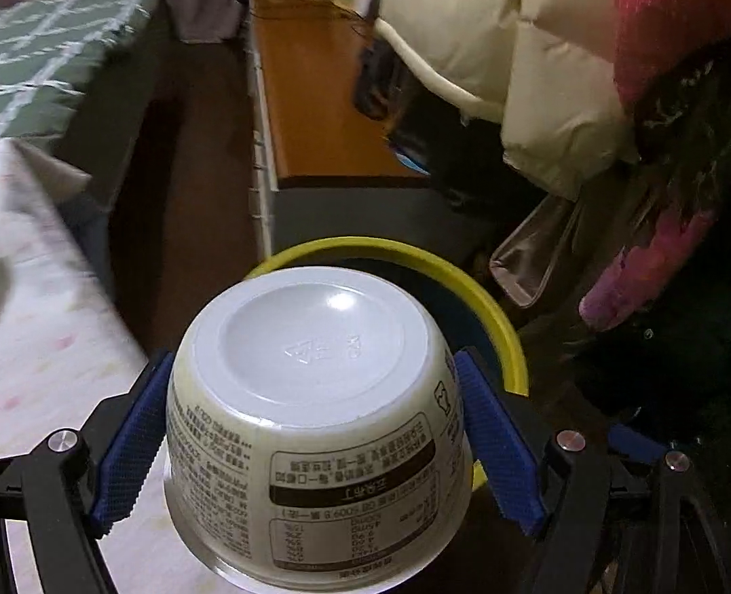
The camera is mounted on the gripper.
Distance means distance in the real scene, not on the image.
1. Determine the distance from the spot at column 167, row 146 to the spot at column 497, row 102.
around 165.4 cm
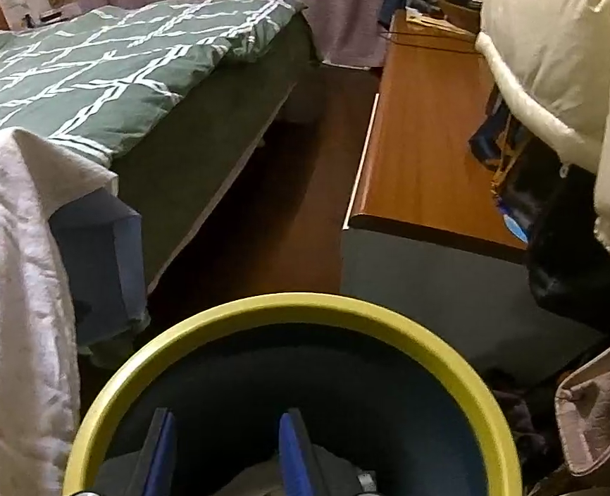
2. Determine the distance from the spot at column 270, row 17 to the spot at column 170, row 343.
around 162.2 cm
